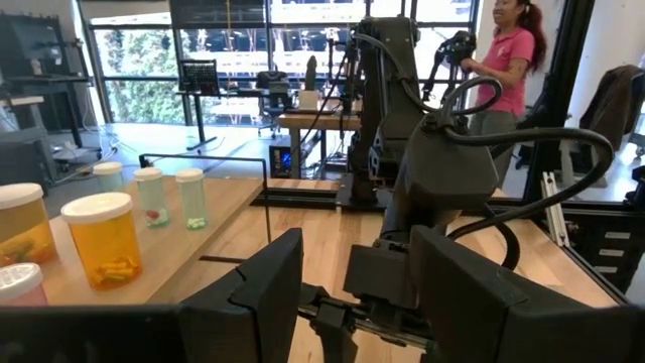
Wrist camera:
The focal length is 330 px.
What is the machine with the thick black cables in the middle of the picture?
A robot arm

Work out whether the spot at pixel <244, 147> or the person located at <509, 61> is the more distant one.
spot at pixel <244, 147>

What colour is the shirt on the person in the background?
Pink

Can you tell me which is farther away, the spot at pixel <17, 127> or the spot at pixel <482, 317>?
spot at pixel <17, 127>

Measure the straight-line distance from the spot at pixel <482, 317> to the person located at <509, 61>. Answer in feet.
7.2

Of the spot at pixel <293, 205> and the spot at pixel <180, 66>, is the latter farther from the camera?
yes

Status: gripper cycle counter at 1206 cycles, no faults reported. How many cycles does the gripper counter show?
1206 cycles

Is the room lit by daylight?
Yes, bright daylight comes in through the large windows at the back.

